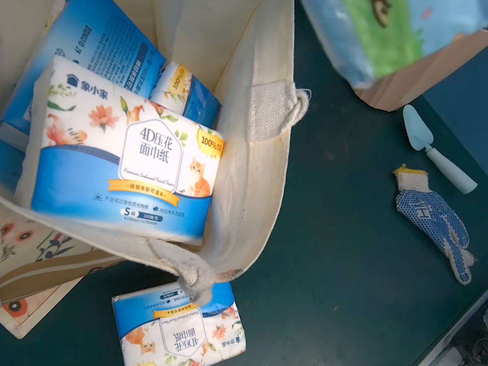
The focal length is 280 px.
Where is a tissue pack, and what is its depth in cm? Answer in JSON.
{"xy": [180, 92], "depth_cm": 25.5}
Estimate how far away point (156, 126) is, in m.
0.19
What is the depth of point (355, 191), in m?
0.48
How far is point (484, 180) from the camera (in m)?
0.59
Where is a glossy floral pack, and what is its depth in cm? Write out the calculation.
Pixel: (178, 336)
Endpoints: (121, 347), (240, 318)
Apparent span = sqrt((240 - 121)^2 + (347 - 318)^2) = 122 px
Real span ≈ 12.2 cm
Depth = focal length * real span / apparent span = 280 * 12.2 / 122 = 28.0 cm
